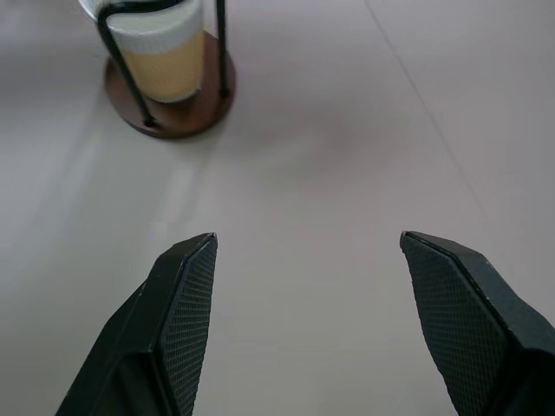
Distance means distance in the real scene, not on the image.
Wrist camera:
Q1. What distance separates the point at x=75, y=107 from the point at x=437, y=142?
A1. 32.2 cm

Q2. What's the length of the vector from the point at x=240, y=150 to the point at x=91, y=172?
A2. 12.0 cm

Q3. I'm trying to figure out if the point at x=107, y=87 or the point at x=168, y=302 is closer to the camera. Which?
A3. The point at x=168, y=302

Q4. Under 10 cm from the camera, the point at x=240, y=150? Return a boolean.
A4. False

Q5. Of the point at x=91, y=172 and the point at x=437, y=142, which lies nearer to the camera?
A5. The point at x=91, y=172

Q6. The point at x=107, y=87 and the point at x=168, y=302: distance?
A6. 26.8 cm

